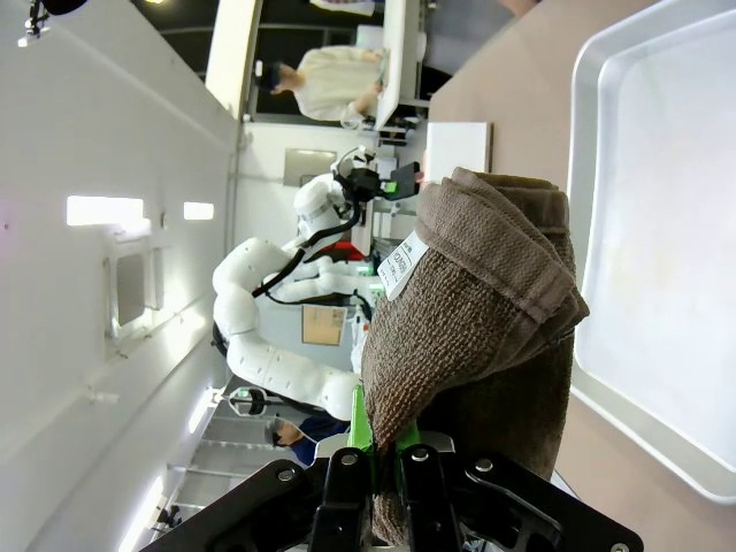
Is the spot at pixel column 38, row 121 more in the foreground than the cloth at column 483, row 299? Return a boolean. false
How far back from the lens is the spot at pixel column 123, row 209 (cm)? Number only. 302.8
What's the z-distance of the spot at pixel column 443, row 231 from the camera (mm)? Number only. 117
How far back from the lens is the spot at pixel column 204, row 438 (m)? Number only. 4.719
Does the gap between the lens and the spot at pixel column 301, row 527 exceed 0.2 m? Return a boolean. false
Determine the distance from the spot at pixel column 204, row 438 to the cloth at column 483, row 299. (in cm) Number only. 533.0
